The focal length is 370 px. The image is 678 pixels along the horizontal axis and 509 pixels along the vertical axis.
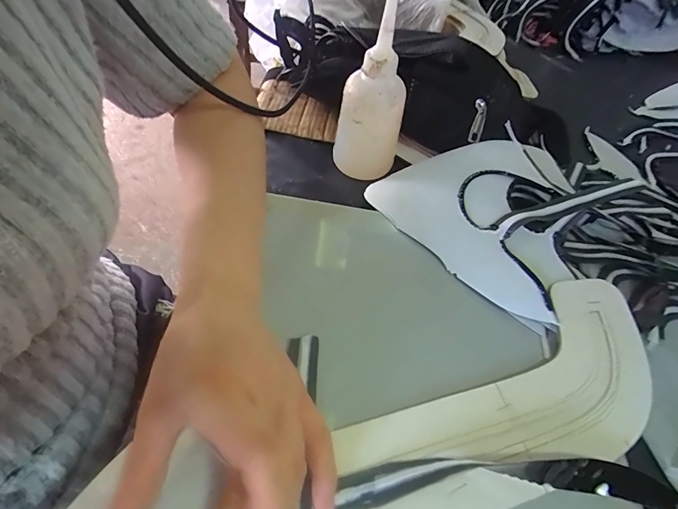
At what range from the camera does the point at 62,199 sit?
162 mm

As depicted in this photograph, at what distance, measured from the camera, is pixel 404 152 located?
42.1 cm

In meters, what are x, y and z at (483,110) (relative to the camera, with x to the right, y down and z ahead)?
(0.149, -0.149, 0.377)

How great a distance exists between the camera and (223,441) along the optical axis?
145mm

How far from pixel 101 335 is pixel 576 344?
0.356 meters

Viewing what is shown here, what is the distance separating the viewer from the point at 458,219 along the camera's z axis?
329 mm

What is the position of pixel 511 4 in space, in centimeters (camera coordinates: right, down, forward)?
(34.7, -50.2, 73.5)

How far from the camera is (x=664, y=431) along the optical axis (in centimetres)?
25.5

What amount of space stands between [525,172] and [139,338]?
404 mm

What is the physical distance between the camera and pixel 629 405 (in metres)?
0.249

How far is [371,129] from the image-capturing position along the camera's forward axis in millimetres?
337

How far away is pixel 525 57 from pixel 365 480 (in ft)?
2.661

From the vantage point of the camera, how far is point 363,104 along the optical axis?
1.070 ft

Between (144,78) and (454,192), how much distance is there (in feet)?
0.886

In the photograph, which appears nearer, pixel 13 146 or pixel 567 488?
pixel 13 146

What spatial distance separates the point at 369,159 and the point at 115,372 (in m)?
0.293

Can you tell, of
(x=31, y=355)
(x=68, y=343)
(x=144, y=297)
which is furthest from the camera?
(x=144, y=297)

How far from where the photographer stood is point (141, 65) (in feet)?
0.788

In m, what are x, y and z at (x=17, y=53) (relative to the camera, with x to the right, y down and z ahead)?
(-0.128, -0.080, 0.146)

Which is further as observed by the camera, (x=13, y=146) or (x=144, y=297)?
(x=144, y=297)

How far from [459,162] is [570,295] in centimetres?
16.6

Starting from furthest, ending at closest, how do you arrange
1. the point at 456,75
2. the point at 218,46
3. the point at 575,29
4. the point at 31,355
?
the point at 575,29 > the point at 456,75 > the point at 218,46 > the point at 31,355

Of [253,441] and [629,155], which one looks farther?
[629,155]
